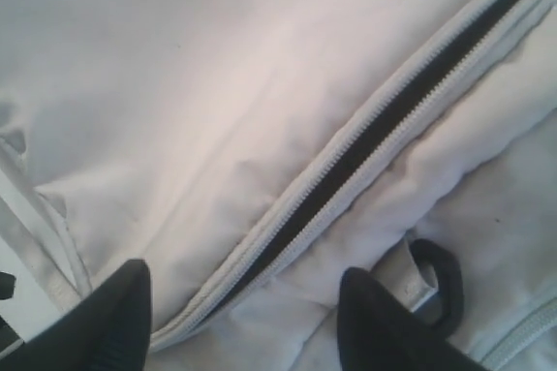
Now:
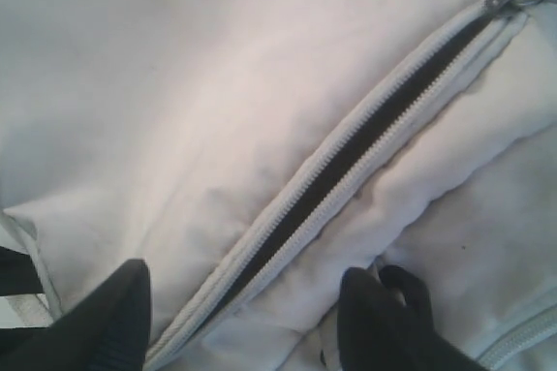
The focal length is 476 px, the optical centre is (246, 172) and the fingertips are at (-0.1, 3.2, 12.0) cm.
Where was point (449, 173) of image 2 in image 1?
[485, 144]
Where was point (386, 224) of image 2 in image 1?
[419, 196]
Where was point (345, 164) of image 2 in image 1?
[379, 134]
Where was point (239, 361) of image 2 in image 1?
[267, 333]
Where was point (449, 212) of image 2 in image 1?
[484, 184]
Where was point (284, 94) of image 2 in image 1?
[315, 66]
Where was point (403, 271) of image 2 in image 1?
[433, 245]
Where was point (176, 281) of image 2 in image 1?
[203, 252]
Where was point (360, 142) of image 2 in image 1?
[395, 113]
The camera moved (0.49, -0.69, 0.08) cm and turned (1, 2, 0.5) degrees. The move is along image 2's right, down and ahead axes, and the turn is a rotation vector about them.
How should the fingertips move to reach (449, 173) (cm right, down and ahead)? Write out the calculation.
In image 1: (485, 144)
Lens distortion: small
With the camera's turn undone = (485, 144) rotated by (-1, -2, -0.5) degrees = (464, 151)
Shift in y = 151 − 173 = -22 px
Pixels from centre = 151 − 172 = -21 px
Depth = (focal length × move down − pixels from centre × move ahead) / shift = (476 × (-0.69) − (-21) × 0.08) / (-22) = (-328.44 − (-1.68)) / (-22) = -326.76 / (-22) = 14.9 cm
Right of the camera = (x − centre x) × depth / focal length = (449 − 246) × 14.9 / 476 = 6.4 cm
Down from the camera = (y − centre y) × depth / focal length = (173 − 172) × 14.9 / 476 = 0.0 cm
From the fingertips = (right, down, depth) − fingertips = (6.4, 0.0, 14.9) − (-0.1, 3.2, 12.0) = (6.5, -3.2, 2.9) cm
Between the fingers? no
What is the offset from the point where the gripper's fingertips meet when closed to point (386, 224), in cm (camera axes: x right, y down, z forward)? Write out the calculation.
In image 1: (419, 196)
Lens distortion: small
With the camera's turn undone = (419, 196) rotated by (-1, -2, -0.5) degrees = (401, 203)
Shift in y = 203 − 224 = -21 px
Pixels from centre = 203 − 172 = 31 px
Depth = (focal length × move down − pixels from centre × move ahead) / shift = (476 × (-0.69) − 31 × 0.08) / (-21) = (-328.44 − 2.48) / (-21) = -330.92 / (-21) = 15.8 cm
Right of the camera = (x − centre x) × depth / focal length = (386 − 246) × 15.8 / 476 = 4.6 cm
Down from the camera = (y − centre y) × depth / focal length = (224 − 172) × 15.8 / 476 = 1.7 cm
From the fingertips = (right, down, depth) − fingertips = (4.6, 1.7, 15.8) − (-0.1, 3.2, 12.0) = (4.7, -1.5, 3.8) cm
Between the fingers? no
